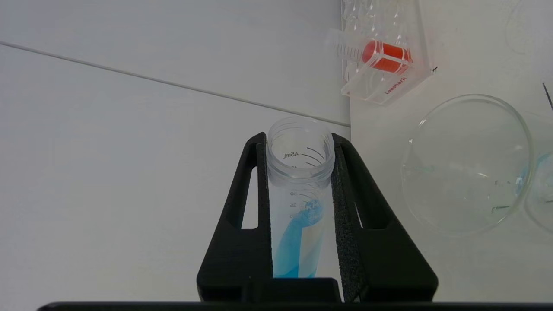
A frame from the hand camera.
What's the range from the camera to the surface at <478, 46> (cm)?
27.5

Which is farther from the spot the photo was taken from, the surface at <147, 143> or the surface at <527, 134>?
surface at <147, 143>

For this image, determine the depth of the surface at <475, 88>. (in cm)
27.4

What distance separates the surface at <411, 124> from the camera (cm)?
35.2

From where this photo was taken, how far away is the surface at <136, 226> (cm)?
35.0

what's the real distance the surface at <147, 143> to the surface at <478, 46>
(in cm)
41.1

